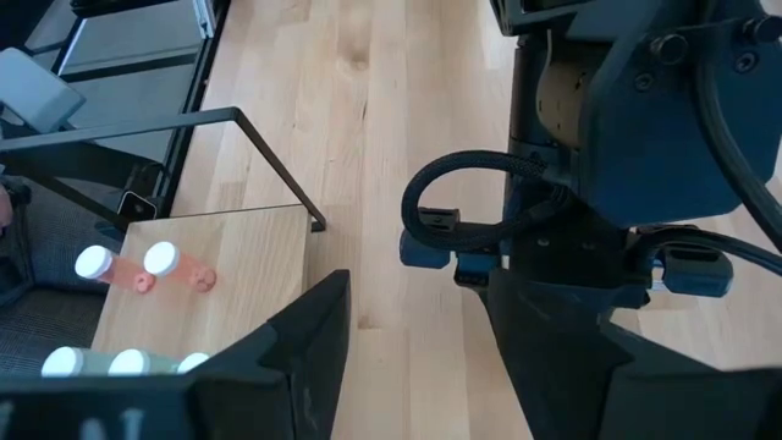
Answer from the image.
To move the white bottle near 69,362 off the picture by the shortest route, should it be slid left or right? left
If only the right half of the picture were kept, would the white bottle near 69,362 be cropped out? yes
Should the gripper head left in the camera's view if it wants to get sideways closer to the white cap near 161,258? yes
